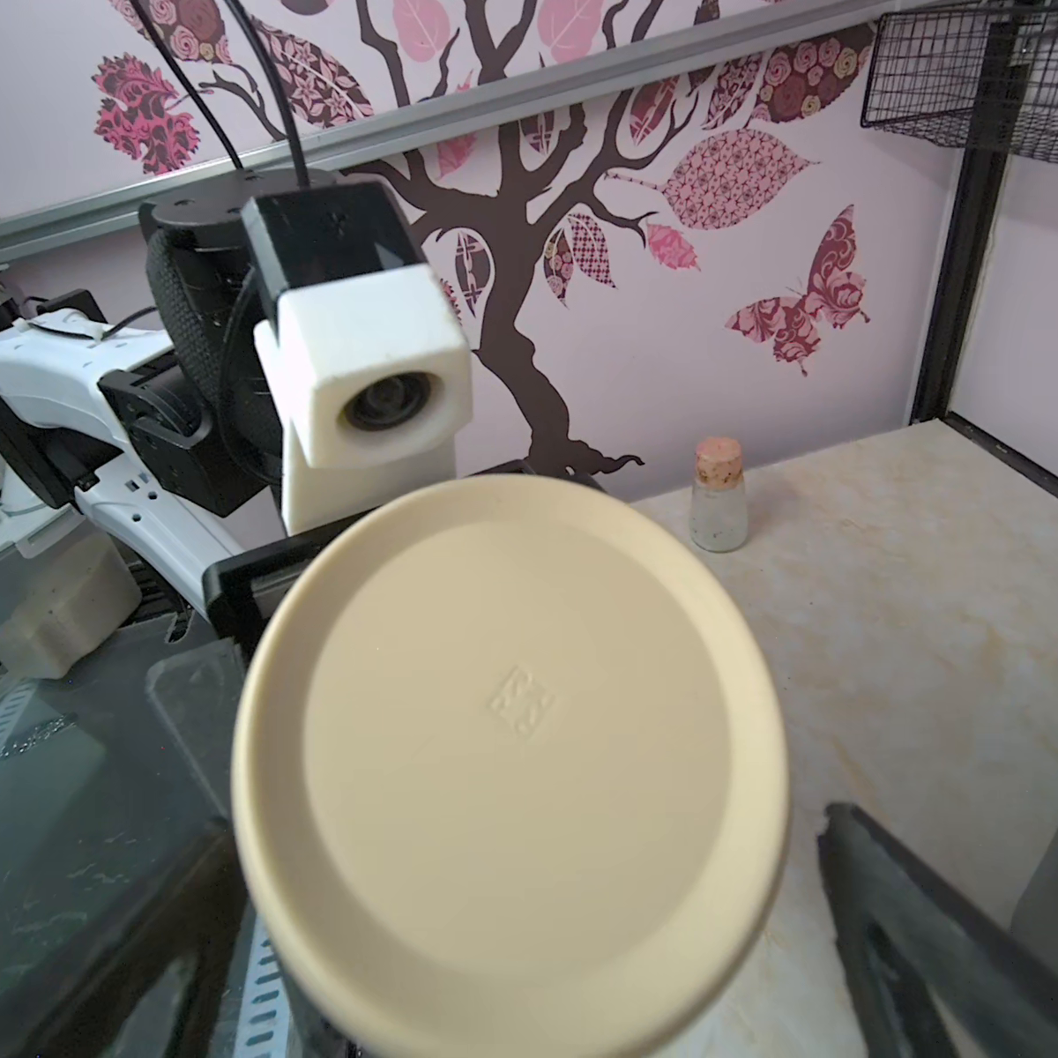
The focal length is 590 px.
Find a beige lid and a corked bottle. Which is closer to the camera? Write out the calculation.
Beige lid: at (426, 677), depth: about 9.5 cm
Corked bottle: at (720, 487), depth: about 62.6 cm
Comparison: 9.5 < 62.6
Closer to the camera: beige lid
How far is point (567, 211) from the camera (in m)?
0.624
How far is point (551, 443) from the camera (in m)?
0.766
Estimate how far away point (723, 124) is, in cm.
60.3
